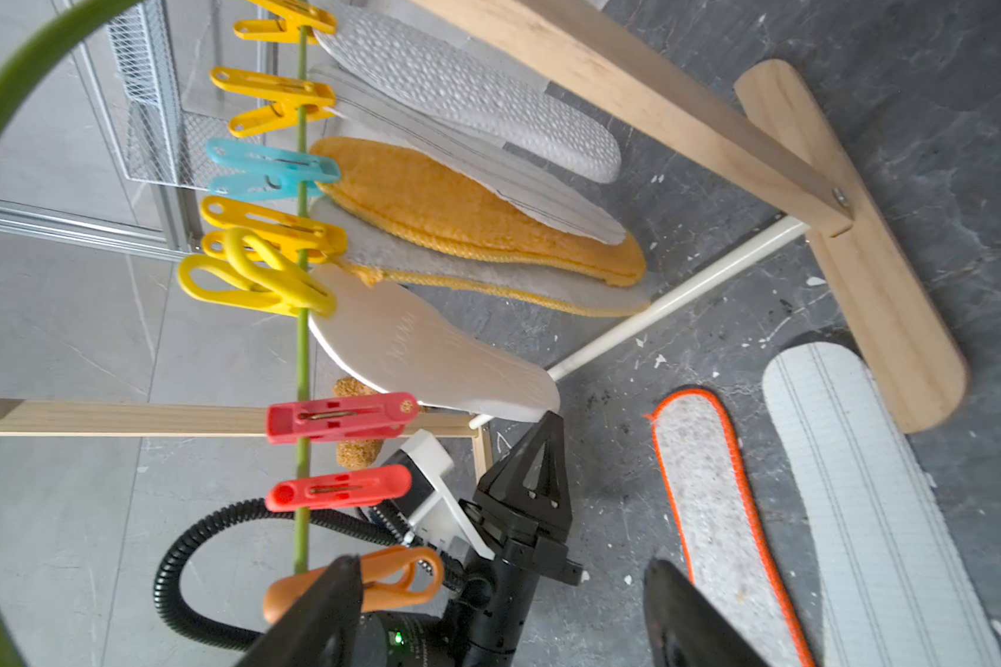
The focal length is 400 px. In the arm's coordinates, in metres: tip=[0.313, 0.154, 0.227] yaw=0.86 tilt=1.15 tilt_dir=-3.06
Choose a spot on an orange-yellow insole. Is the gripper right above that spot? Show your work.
Orange-yellow insole: at (483, 215)
Where the gripper would land: (865, 512)
Gap right in the image ≈ -0.104 m
Gap up in the image ≈ 0.156 m
Image right, in the arm's axes = (cos(yaw), sin(yaw)) = (cos(0.86), sin(0.86)) = (0.652, 0.758)
Image up, in the arm's axes = (-sin(yaw), cos(yaw)) = (-0.758, 0.652)
Move = gap right × image right + gap up × image up = -0.104 × (0.652, 0.758) + 0.156 × (-0.758, 0.652) = (-0.186, 0.023) m
Goal = tip + move = (0.313, 0.154) + (-0.186, 0.023) = (0.127, 0.177) m
Distance to move = √((-0.186)² + 0.023²) = 0.187 m
Lined up (within 0.02 m)? 0.187 ≥ 0.02, so no
